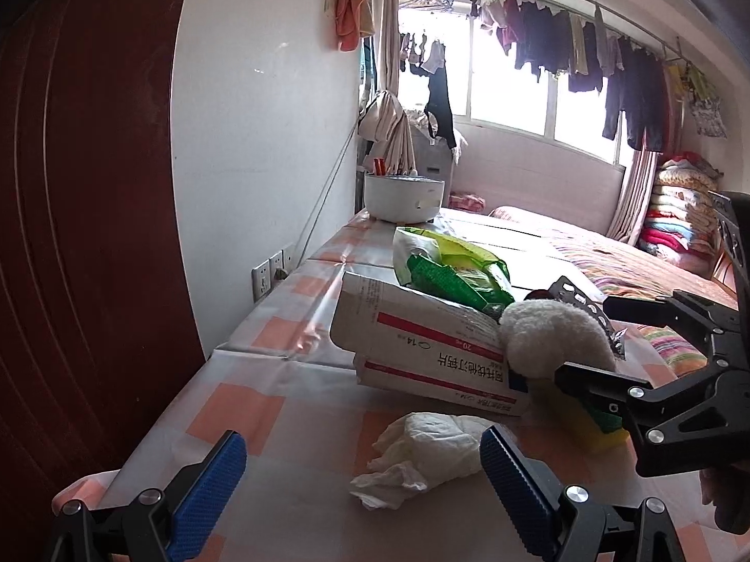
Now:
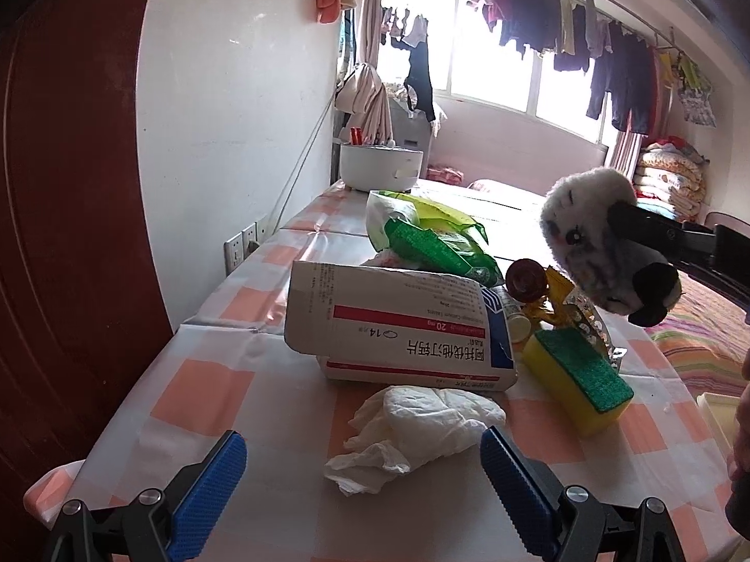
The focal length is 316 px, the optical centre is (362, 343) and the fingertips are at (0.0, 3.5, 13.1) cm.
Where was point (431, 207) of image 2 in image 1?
[454, 244]
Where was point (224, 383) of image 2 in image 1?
[256, 407]
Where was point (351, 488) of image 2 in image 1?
[373, 503]
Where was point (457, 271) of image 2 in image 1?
[474, 305]
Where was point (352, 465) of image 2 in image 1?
[374, 483]
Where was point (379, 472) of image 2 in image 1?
[400, 490]
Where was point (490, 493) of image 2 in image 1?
[495, 500]
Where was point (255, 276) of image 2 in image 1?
[285, 306]
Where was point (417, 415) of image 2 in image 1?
[435, 440]
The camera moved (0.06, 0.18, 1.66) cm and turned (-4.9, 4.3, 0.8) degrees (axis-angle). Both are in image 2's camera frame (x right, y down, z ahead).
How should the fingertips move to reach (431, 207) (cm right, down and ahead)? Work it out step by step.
In image 1: (454, 244)
Lens distortion: small
With the camera's turn undone = (454, 244) rotated by (4.9, -4.3, -0.8) degrees = (430, 214)
Disparity in y = 214 - 207 = 7 px, too small to triangulate
Estimated depth ≈ 28.9 cm
Right of the camera ≈ 6.8 cm
Down from the camera ≈ -13.5 cm
Offset = (right, down, depth) - fingertips = (6.8, -13.5, 28.9) - (0.0, 3.5, 13.1) = (6.8, -17.0, 15.8) cm
Between the fingers? no
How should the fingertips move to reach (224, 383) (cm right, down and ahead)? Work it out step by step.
In image 1: (256, 407)
Lens distortion: small
With the camera's turn undone = (256, 407) rotated by (4.9, -4.3, -0.8) degrees = (231, 382)
Disparity in x = 231 - 224 = 7 px, too small to triangulate
Estimated depth ≈ 19.1 cm
Right of the camera ≈ -9.0 cm
Down from the camera ≈ 2.6 cm
Offset = (right, down, depth) - fingertips = (-9.0, 2.6, 19.1) - (0.0, 3.5, 13.1) = (-9.0, -0.9, 6.0) cm
Between the fingers? no
